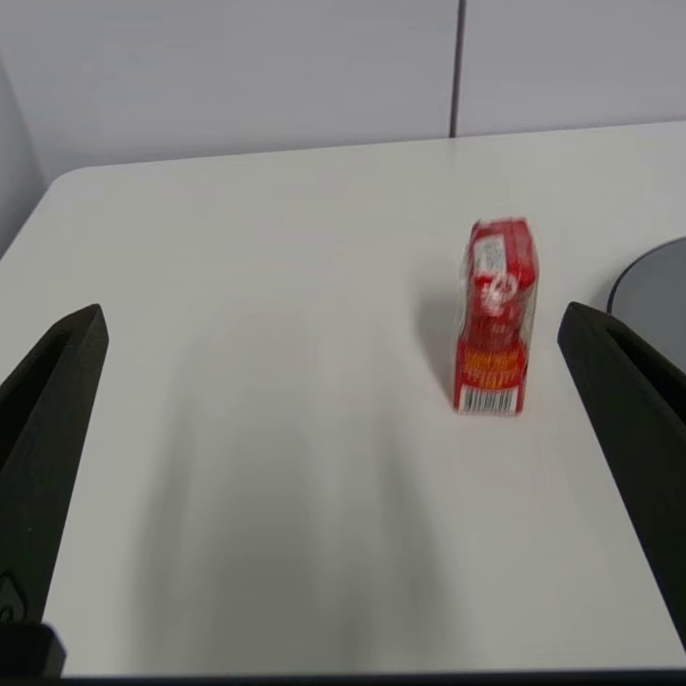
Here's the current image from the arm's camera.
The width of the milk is 1.2 inches.
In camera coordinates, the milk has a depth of 10.6 inches.
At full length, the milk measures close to 3.8 inches.
